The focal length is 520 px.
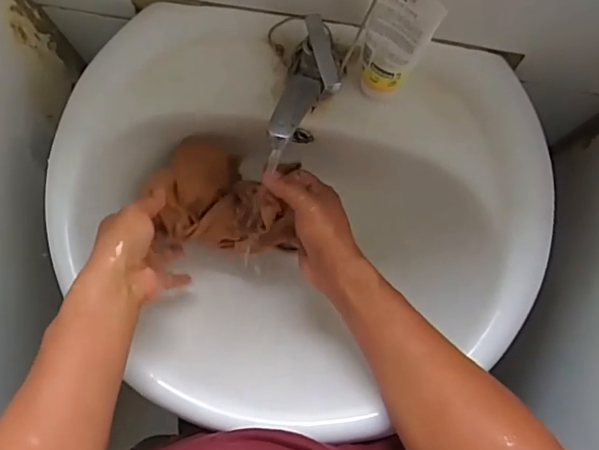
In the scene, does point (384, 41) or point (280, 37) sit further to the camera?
point (280, 37)

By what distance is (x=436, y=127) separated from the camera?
50.6 centimetres

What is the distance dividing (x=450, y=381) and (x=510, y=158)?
222 millimetres

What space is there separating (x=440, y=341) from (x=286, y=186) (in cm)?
18.7

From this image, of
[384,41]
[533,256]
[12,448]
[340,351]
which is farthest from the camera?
[340,351]

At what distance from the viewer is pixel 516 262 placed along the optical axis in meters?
0.479

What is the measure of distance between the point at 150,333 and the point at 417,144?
1.098ft

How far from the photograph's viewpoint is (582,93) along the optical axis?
0.563m

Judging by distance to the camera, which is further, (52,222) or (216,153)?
(216,153)

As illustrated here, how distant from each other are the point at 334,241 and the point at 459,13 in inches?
13.51

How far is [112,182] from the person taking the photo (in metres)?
0.518

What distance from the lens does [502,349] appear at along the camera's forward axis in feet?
1.522

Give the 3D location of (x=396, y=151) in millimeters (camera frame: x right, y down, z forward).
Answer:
(91, -71, 512)

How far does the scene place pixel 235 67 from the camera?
0.540 m

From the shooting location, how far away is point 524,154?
493 mm

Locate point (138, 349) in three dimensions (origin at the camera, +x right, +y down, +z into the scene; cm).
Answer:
(-17.0, 13.1, 53.2)

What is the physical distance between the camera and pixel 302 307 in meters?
0.567

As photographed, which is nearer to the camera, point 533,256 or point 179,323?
point 533,256

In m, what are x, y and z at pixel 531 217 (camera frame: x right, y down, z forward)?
(0.206, -0.007, 0.483)

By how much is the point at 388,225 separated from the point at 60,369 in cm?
32.2

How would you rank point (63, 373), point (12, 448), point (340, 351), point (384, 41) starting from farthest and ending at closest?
point (340, 351) > point (384, 41) > point (63, 373) > point (12, 448)

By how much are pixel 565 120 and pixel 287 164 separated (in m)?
0.315

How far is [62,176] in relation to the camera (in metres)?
0.500
